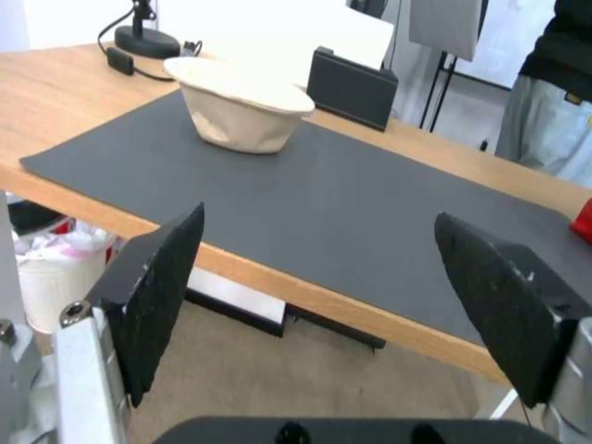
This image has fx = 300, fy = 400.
Pick the farther one: point (274, 57) or the shallow beige bowl located at (240, 112).
point (274, 57)
Please tell me the depth of point (26, 259) as seen from the camera. I need it in centimeters.
82.7 cm
Based on this photo, what's the distance between the shallow beige bowl located at (240, 112) and point (359, 89) (centimeters)?
39.1 cm
Please determine how far apart point (311, 172) and point (274, 57) are. I need it in centimeters.
50.9 cm
i need the depth for point (66, 370)
I need it in centimeters.
6.4 cm
Estimate how far from the lens point (568, 164) is. I need it in centimeters.
112.2 cm
Relative to the camera, is point (359, 89) nearer than point (311, 172)? Write 1 for yes and 0 for no.
0
